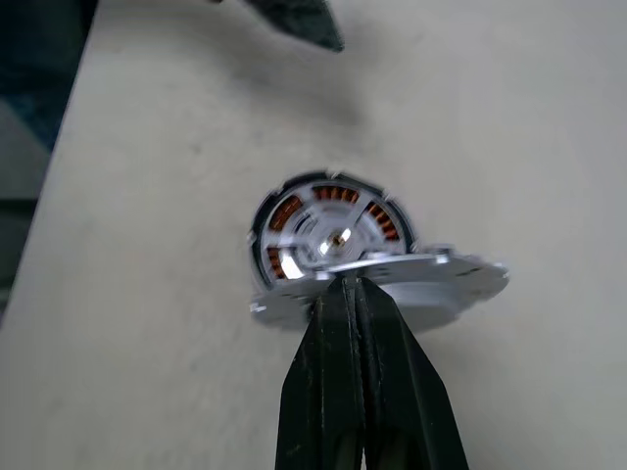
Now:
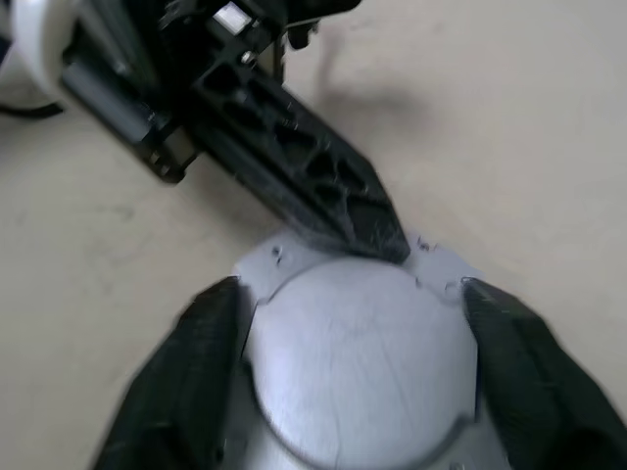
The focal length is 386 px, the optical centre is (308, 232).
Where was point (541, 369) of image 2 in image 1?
on the gripper
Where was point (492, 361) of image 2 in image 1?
on the gripper
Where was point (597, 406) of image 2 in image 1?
on the gripper
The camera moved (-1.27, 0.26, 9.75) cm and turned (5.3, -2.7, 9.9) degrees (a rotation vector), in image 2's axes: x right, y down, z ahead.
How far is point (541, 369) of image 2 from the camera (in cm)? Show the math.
In image 1: it moves with the camera, so can't triangulate
Estimated depth ≈ 6.8 cm
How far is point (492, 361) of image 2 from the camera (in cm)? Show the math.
In image 1: it moves with the camera, so can't triangulate
Estimated depth ≈ 8.3 cm
